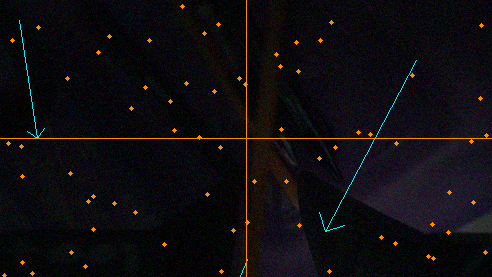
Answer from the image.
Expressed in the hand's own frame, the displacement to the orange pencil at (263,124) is 0.3 cm left, 2.5 cm up and 0.9 cm forward.
